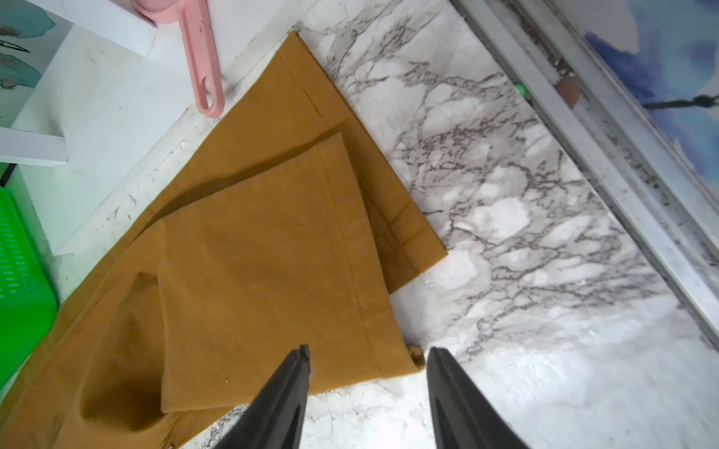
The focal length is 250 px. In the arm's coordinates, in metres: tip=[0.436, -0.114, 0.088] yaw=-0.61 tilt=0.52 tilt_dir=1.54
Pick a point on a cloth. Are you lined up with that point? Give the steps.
Cloth: pixel (266, 257)
Where the gripper would land: (393, 324)
Gap right in the picture: about -0.093 m
Gap up in the picture: about 0.024 m
Picture right, in the arm's axes = (cos(yaw), sin(yaw)) = (cos(-0.61), sin(-0.61)) = (0.820, -0.573)
Picture up, in the arm's axes = (-sin(yaw), cos(yaw)) = (0.573, 0.820)
Move = gap right * picture right + gap up * picture up = -0.093 * (0.820, -0.573) + 0.024 * (0.573, 0.820) = (-0.063, 0.073) m
Goal = tip + move = (0.436, -0.114) + (-0.063, 0.073) = (0.373, -0.041) m
Length of the move = sqrt((-0.063)^2 + 0.073^2) = 0.096 m
Lined up (within 0.02 m)? 0.096 >= 0.02, so no
